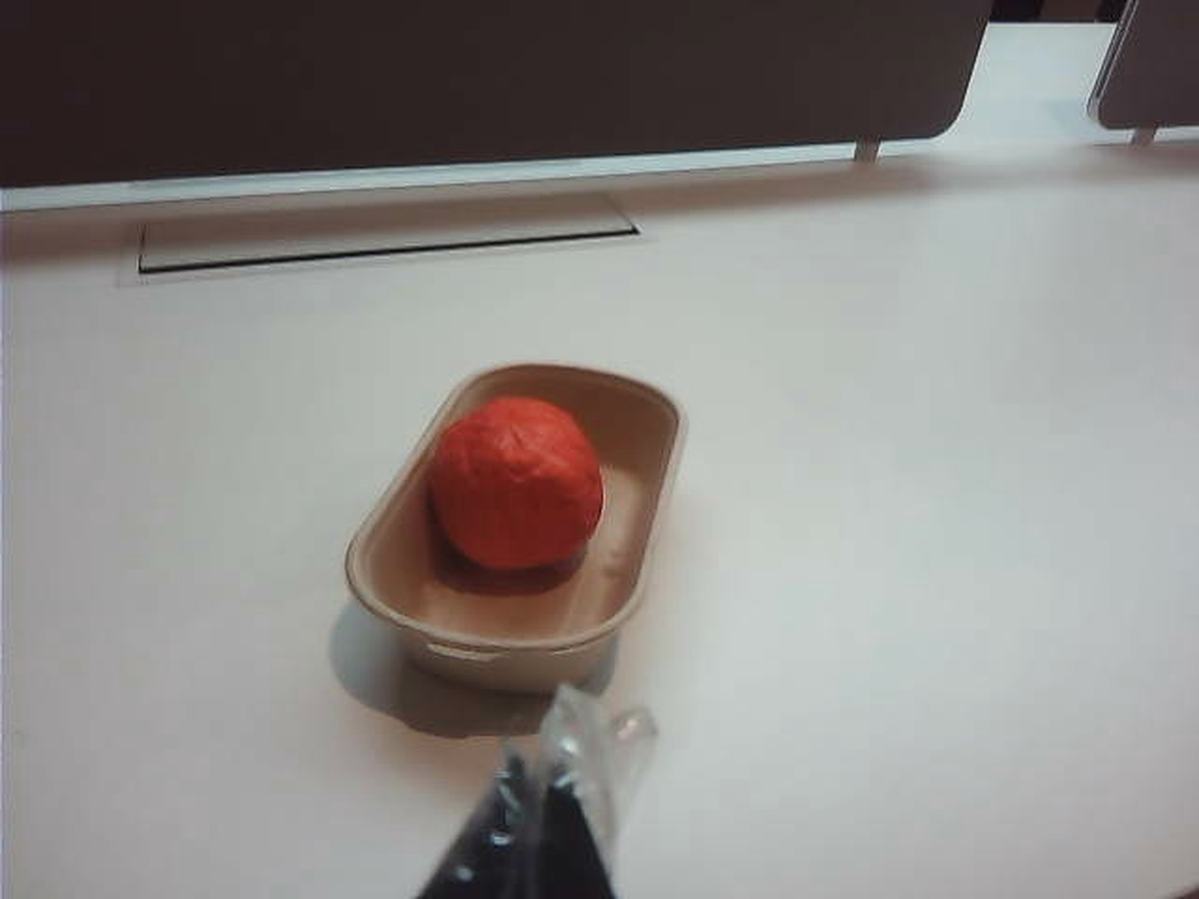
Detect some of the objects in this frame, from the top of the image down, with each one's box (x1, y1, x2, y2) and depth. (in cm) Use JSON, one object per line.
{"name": "dark desk divider panel", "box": [0, 0, 991, 187], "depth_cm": 63.5}
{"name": "dark desk divider panel", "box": [1090, 0, 1199, 129], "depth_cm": 98.2}
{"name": "beige oval container", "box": [347, 363, 686, 693], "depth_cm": 35.3}
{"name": "red ball", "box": [429, 397, 603, 569], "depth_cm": 33.6}

